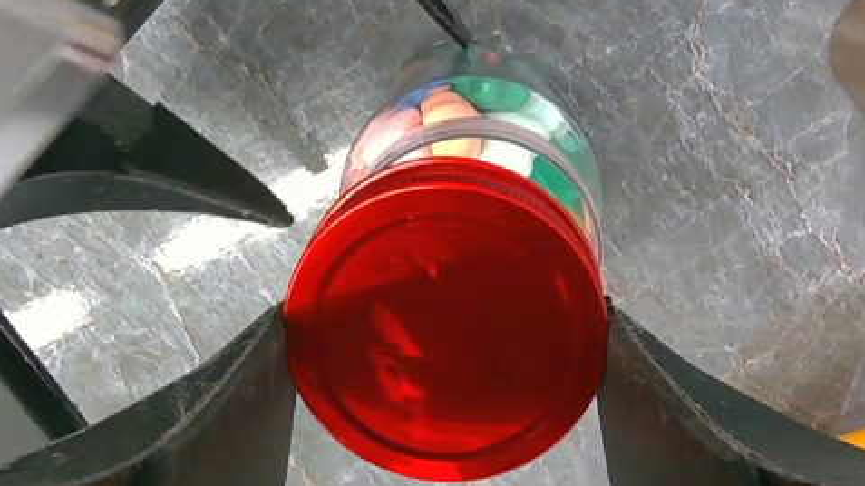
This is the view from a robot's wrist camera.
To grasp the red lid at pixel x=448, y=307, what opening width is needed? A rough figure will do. 6 centimetres
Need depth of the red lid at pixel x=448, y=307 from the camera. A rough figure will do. 13 centimetres
